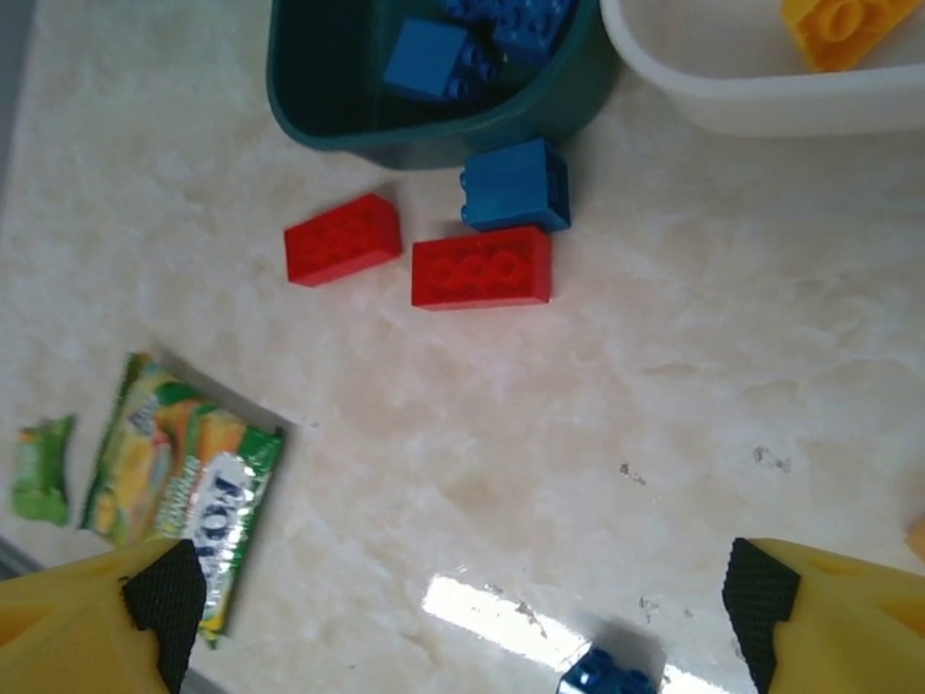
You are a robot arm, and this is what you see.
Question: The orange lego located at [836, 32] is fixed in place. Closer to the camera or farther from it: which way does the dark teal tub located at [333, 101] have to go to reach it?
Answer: closer

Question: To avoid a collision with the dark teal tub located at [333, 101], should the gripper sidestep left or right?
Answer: right

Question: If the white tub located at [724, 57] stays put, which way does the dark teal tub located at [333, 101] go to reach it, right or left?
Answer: right

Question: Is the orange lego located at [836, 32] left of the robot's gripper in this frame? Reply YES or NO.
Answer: NO

